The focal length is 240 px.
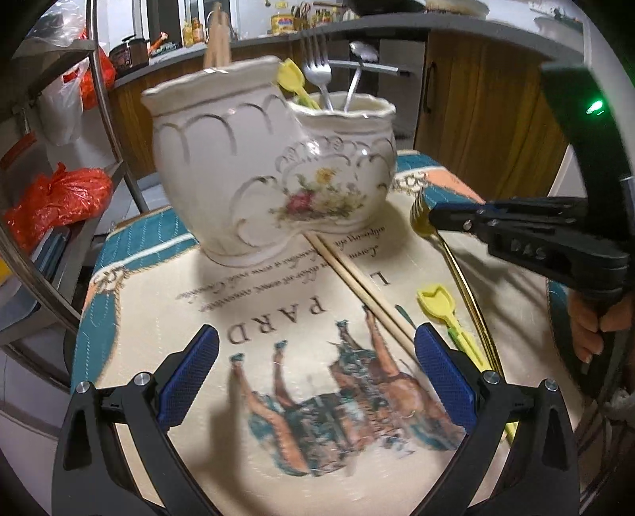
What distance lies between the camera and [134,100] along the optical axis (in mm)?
871

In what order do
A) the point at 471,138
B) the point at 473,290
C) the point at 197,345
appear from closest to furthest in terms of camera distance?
the point at 197,345 < the point at 473,290 < the point at 471,138

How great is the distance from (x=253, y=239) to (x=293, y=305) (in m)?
0.049

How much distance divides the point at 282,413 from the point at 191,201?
122 mm

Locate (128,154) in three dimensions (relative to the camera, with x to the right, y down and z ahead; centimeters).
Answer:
(-114.7, -65.6, 107.7)

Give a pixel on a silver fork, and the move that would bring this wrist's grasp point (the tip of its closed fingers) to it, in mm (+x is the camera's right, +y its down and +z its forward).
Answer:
(318, 75), offset (4, -194, 35)

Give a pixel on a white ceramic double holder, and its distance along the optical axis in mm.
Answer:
(273, 170), 124 mm

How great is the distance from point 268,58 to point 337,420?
18.6 centimetres

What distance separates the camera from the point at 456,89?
0.390m

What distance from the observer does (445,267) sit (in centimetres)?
16.9

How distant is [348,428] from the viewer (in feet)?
0.328

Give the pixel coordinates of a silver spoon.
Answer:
[359,67]

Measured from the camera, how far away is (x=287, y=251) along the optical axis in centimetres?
18.3

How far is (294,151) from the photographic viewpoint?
13.0 cm

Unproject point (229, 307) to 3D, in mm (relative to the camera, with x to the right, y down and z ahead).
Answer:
(-55, 30, 151)

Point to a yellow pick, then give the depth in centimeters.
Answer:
[440, 308], 14.1 centimeters

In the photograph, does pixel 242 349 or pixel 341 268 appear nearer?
pixel 242 349

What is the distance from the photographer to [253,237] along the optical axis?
0.150 metres

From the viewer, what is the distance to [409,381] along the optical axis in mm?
115

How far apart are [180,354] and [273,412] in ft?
0.190

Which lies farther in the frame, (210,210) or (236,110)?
(210,210)
